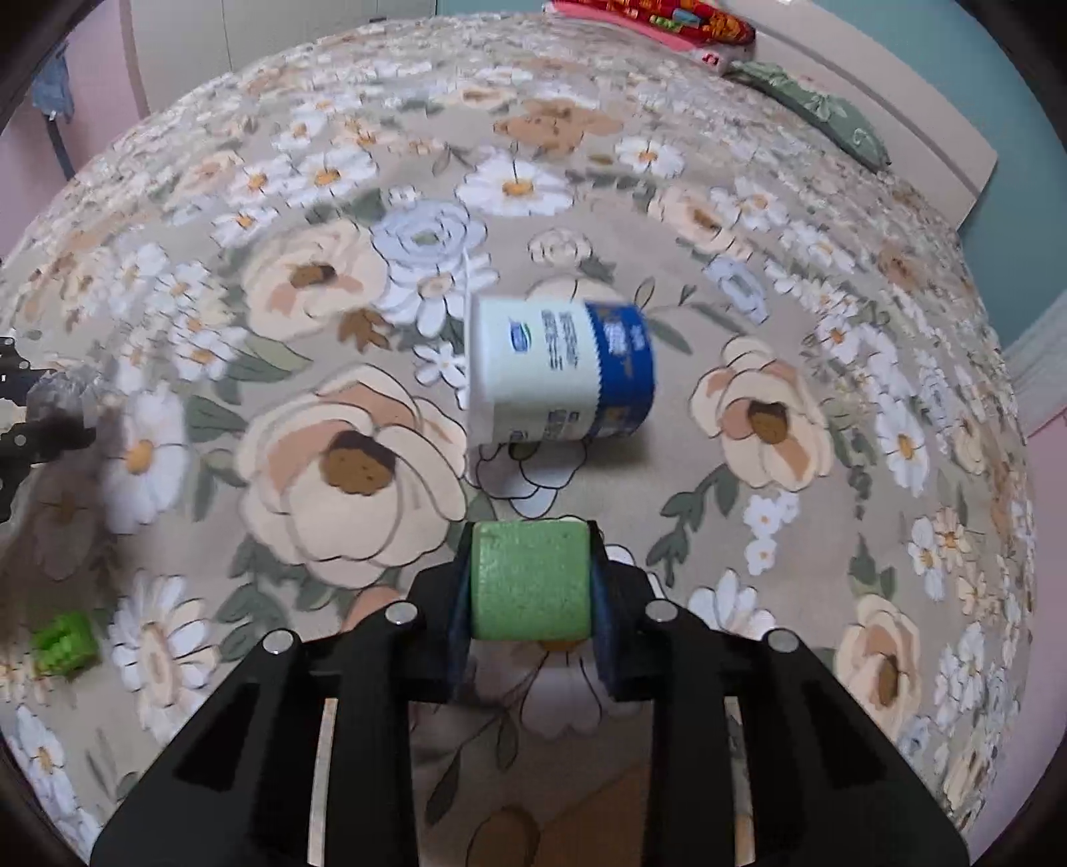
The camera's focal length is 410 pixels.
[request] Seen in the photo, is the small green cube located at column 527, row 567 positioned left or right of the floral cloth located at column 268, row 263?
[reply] right
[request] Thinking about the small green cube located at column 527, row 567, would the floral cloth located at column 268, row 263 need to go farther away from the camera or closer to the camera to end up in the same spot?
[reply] closer
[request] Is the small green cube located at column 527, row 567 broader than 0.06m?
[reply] no
